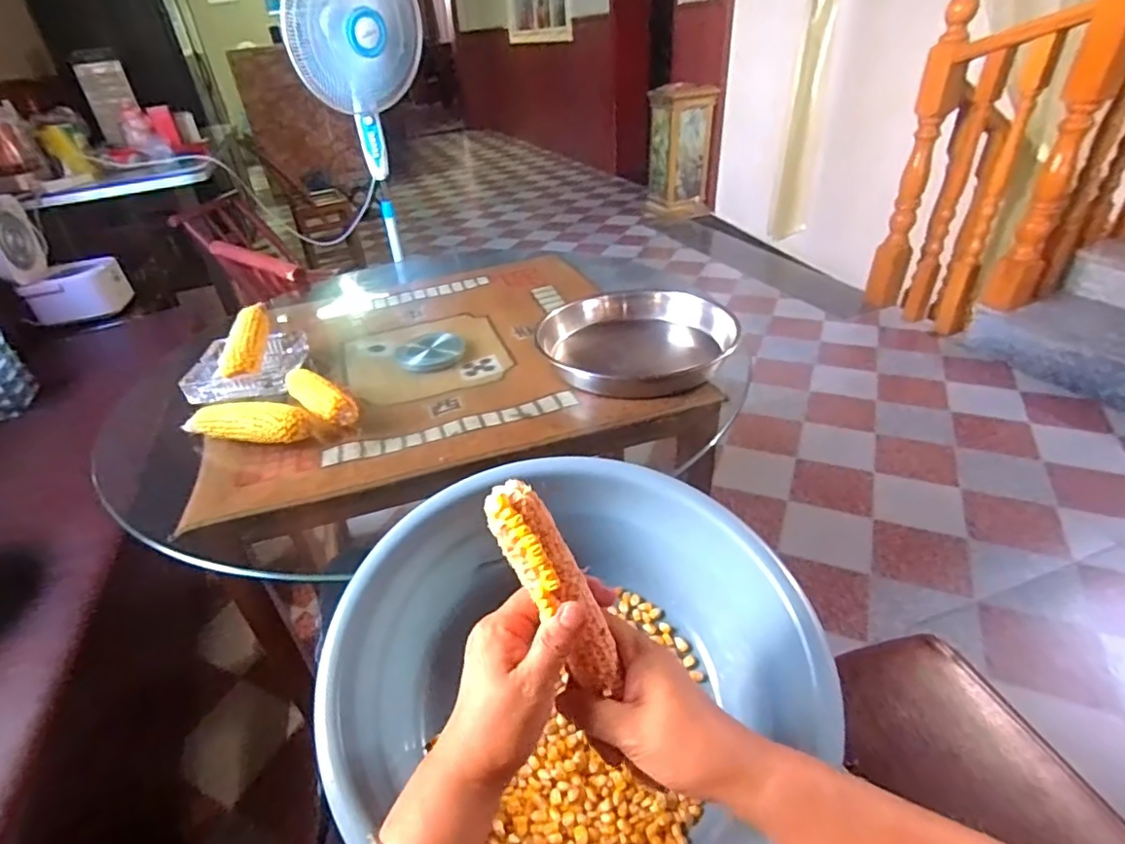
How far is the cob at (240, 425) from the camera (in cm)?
73.7
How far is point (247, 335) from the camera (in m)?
0.86
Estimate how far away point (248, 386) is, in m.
0.87
